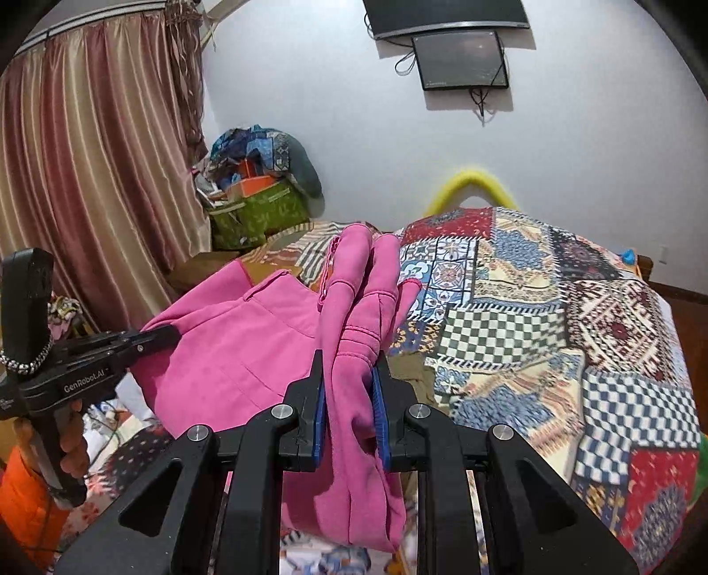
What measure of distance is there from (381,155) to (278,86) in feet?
2.585

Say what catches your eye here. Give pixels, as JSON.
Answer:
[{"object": "curtain", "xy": [89, 177]}]

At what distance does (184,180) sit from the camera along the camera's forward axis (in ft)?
4.566

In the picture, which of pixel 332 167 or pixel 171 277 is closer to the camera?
pixel 171 277

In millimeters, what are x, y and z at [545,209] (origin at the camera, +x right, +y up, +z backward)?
(977, 409, -1034)

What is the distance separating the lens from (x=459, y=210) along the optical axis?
2.057ft

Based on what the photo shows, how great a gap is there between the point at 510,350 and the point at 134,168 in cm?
183.7

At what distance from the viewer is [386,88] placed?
1.054 m

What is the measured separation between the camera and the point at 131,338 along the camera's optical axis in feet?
0.527

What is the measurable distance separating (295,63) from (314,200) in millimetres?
892

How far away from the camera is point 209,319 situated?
0.667 ft

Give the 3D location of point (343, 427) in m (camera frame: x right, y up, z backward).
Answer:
(-0.001, -0.051, -0.095)

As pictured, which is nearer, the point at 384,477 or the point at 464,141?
the point at 384,477

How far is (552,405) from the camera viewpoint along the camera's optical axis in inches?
7.91

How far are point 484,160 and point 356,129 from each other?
2.205 feet

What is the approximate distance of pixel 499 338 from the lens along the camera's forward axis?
1.210ft

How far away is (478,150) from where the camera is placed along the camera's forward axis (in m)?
1.047

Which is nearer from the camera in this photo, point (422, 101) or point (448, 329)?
point (448, 329)
